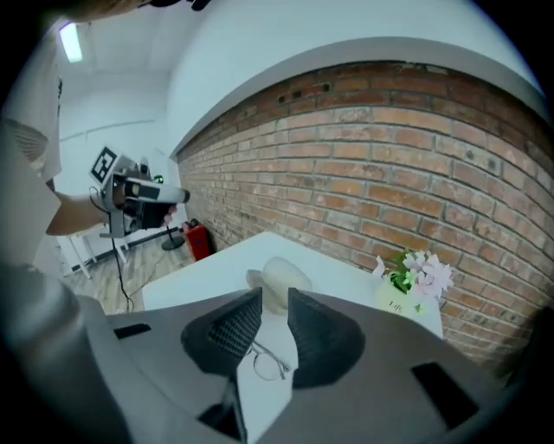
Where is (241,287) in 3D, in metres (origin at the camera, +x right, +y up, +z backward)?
(-0.100, -0.183, -0.360)

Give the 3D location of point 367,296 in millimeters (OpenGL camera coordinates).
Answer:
(272, -210, -314)

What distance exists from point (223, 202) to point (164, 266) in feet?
4.420

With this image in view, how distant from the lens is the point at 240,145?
66.5cm

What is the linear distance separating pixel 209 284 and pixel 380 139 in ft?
2.178

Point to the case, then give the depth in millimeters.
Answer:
(281, 280), 363 millimeters

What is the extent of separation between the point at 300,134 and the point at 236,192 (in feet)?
1.743

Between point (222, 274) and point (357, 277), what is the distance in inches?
17.99

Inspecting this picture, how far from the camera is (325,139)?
38.1cm

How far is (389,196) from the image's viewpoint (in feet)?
1.007

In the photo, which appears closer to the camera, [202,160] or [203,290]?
[203,290]

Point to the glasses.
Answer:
[268,363]

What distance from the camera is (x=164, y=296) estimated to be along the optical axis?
290mm

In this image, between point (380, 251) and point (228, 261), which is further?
point (228, 261)

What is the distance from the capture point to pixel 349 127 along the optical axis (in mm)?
318

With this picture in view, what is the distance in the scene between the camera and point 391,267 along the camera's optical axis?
1.121ft

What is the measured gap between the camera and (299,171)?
482 millimetres

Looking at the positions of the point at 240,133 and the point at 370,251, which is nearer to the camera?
the point at 370,251

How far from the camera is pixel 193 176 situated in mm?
1358
